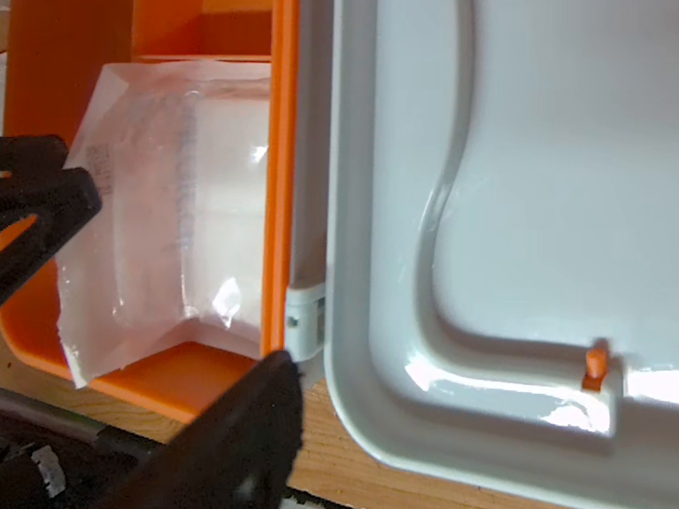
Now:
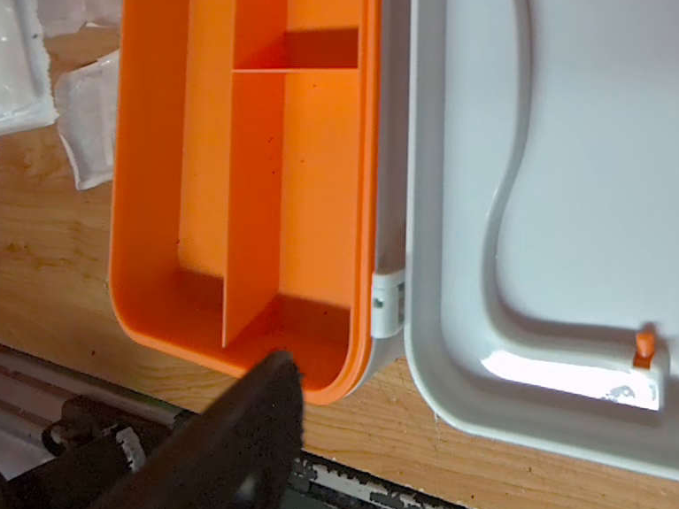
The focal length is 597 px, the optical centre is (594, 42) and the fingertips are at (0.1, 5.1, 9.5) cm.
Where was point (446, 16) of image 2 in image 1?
out of view
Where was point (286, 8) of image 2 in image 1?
out of view
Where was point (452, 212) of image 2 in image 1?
[382, 218]
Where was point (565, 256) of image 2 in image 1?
[509, 262]
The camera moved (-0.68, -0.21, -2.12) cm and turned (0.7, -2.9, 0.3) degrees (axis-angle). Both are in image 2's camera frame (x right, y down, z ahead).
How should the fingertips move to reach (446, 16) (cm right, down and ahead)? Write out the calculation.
Match in image 1: out of view, so can't triangulate
Depth: about 22.2 cm
Right of the camera = (x - centre x) * depth / focal length = (446 - 594) * 22.2 / 597 = -5.5 cm
Down from the camera = (y - centre y) * depth / focal length = (16 - 42) * 22.2 / 597 = -1.0 cm
Offset = (right, down, depth) - fingertips = (-5.5, -1.0, 22.2) - (0.1, 5.1, 9.5) = (-5.6, -6.1, 12.7) cm
Between the fingers? no
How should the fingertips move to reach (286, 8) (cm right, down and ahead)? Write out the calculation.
Match in image 1: out of view, so can't triangulate
Depth: about 26.6 cm
Right of the camera = (x - centre x) * depth / focal length = (286 - 594) * 26.6 / 597 = -13.7 cm
Down from the camera = (y - centre y) * depth / focal length = (8 - 42) * 26.6 / 597 = -1.5 cm
Offset = (right, down, depth) - fingertips = (-13.7, -1.5, 26.6) - (0.1, 5.1, 9.5) = (-13.8, -6.6, 17.1) cm
Between the fingers? no
